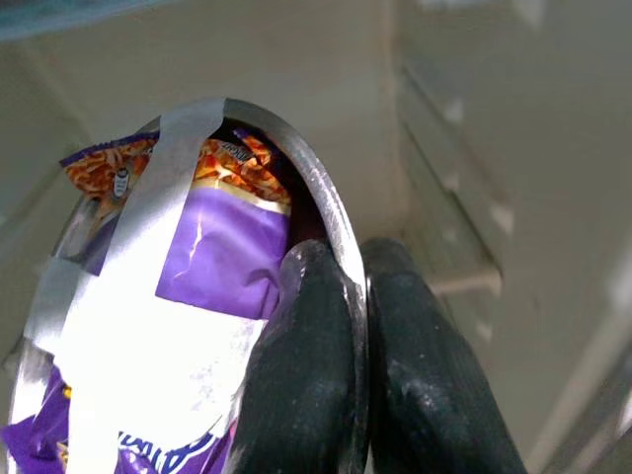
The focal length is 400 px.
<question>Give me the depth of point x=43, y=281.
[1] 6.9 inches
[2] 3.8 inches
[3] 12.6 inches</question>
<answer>[1]</answer>
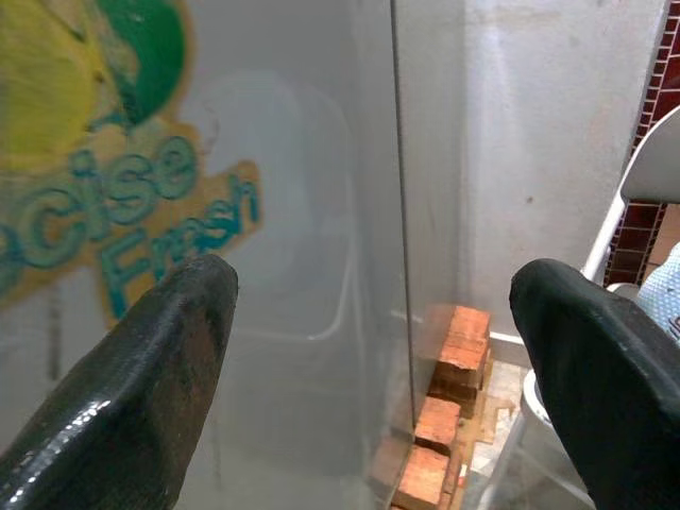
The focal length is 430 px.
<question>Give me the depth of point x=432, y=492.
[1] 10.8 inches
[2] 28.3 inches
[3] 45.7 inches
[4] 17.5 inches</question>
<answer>[2]</answer>
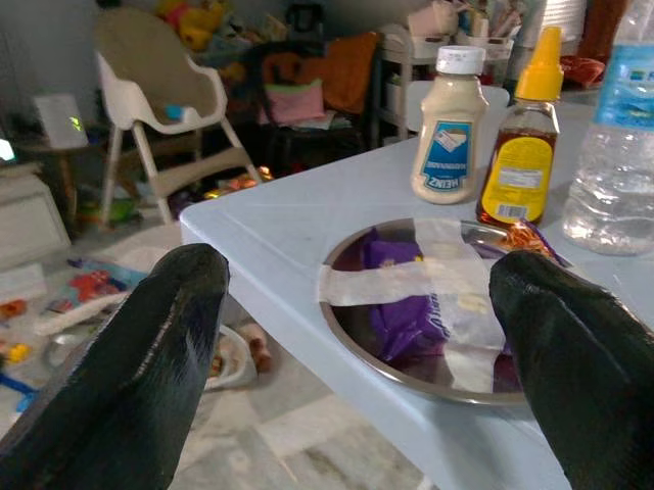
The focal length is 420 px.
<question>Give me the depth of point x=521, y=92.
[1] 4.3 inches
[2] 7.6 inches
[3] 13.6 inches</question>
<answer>[3]</answer>
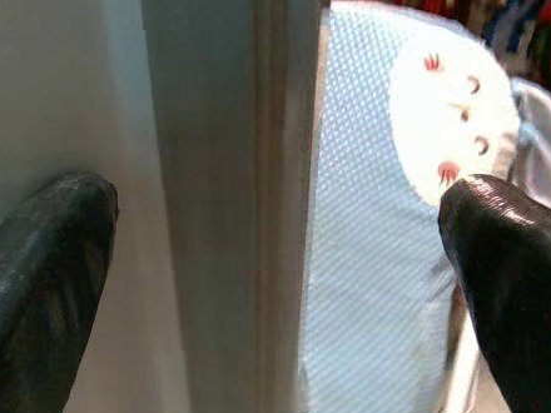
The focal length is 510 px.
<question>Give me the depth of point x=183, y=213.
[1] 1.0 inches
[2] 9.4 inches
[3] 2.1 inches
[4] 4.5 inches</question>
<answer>[4]</answer>
